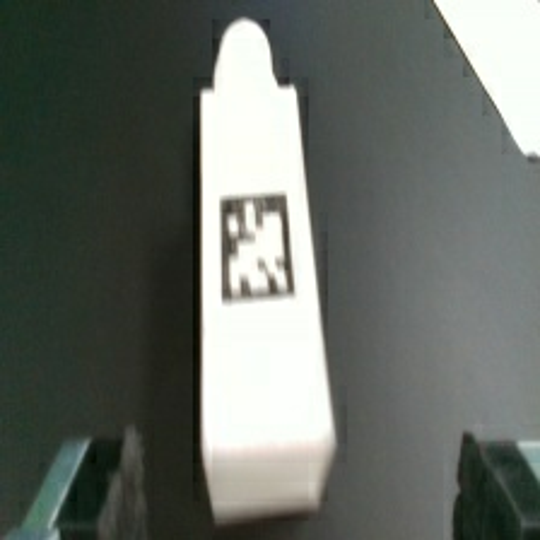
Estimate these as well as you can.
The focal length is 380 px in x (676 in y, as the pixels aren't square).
Could you tell me the width of the white block near (x=268, y=437), in m?
Answer: 0.030 m
Please report the distance between the lens and the white block near (x=268, y=437). In m, please.
Answer: 0.089 m
